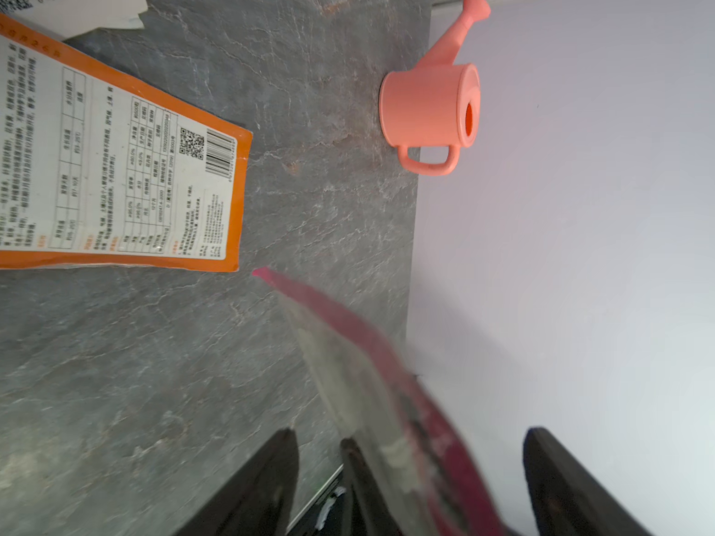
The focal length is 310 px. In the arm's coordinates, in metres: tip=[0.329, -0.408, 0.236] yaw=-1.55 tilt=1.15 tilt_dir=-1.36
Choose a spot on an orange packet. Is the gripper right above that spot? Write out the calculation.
Orange packet: pixel (102, 173)
Going straight down, the gripper lands at: (71, 319)
Offset right in the image ≈ 0.030 m
Offset up in the image ≈ 0.076 m
Image right, in the arm's axes = (cos(yaw), sin(yaw)) = (cos(-1.55), sin(-1.55)) = (0.021, -1.000)
Image up, in the arm's axes = (-sin(yaw), cos(yaw)) = (1.000, 0.021)
Move = offset right × image right + offset up × image up = 0.030 × (0.021, -1.000) + 0.076 × (1.000, 0.021) = (0.077, -0.028) m
Target = tip + move = (0.329, -0.408) + (0.077, -0.028) = (0.406, -0.436) m
Length of the move = √(0.077² + (-0.028)²) = 0.082 m
Lined up (within 0.02 m)? 0.082 ≥ 0.02, so no
